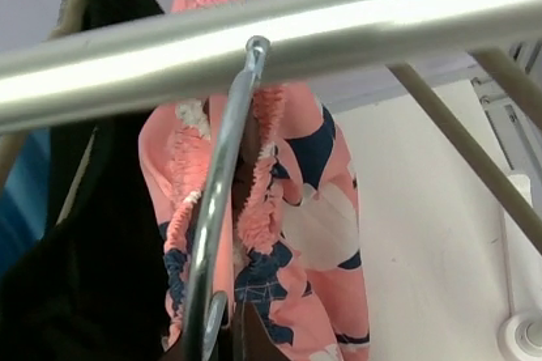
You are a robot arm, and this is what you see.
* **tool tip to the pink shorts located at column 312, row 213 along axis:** 6.6 centimetres.
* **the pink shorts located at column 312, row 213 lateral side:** Right.
